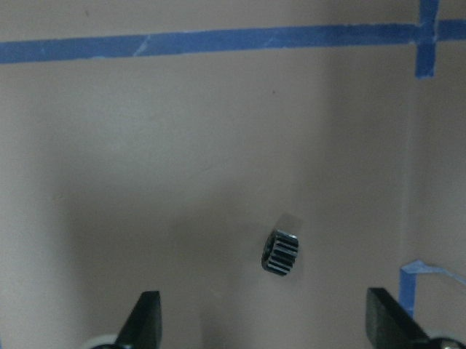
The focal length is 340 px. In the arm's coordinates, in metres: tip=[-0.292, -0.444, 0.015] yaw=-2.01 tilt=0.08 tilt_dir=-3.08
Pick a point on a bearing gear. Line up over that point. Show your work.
Bearing gear: at (281, 251)
Going straight down, the gripper lands at: (255, 267)
Gap right in the picture: about 0.013 m
Gap up in the picture: about 0.013 m
Picture right, in the arm's axes = (cos(yaw), sin(yaw)) = (cos(-2.01), sin(-2.01)) = (-0.425, -0.905)
Picture up, in the arm's axes = (-sin(yaw), cos(yaw)) = (0.905, -0.425)
Move = gap right * picture right + gap up * picture up = 0.013 * (-0.425, -0.905) + 0.013 * (0.905, -0.425) = (0.006, -0.017) m
New position = tip + move = (-0.292, -0.444) + (0.006, -0.017) = (-0.286, -0.461) m
Length of the move = sqrt(0.006^2 + (-0.017)^2) = 0.018 m
Already lined up (within 0.02 m)? 0.018 < 0.02, so yes
